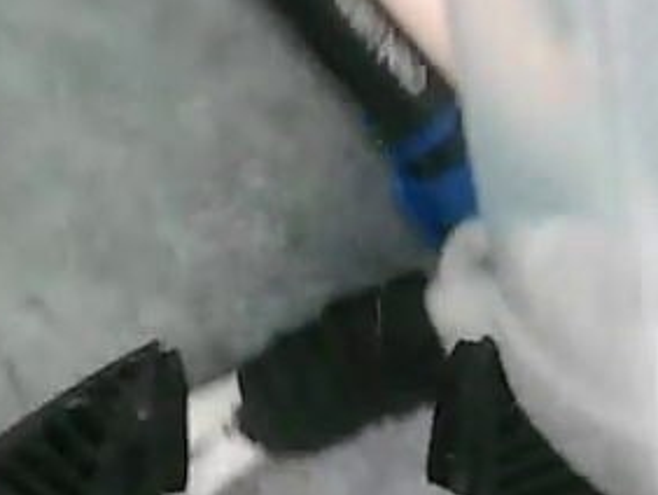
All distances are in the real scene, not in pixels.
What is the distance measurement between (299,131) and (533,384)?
4.0cm

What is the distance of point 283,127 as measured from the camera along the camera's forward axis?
128mm

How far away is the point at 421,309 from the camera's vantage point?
132 mm

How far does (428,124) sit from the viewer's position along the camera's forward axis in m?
0.118

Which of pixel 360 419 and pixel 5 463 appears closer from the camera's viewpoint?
pixel 5 463

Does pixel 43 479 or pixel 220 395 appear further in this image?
pixel 220 395

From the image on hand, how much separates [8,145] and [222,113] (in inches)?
1.06

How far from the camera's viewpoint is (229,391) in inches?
5.70

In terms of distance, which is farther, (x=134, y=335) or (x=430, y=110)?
(x=134, y=335)

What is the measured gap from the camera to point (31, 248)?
0.137m

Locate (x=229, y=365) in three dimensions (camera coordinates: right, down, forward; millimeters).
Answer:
(-14, 17, 149)

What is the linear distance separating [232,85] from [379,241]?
2.9 centimetres

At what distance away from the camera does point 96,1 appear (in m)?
0.118

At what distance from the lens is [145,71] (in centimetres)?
12.3

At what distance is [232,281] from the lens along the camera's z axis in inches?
5.53

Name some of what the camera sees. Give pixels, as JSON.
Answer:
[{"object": "pouch", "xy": [642, 68]}]

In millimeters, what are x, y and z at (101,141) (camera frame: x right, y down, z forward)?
(-28, -13, 128)
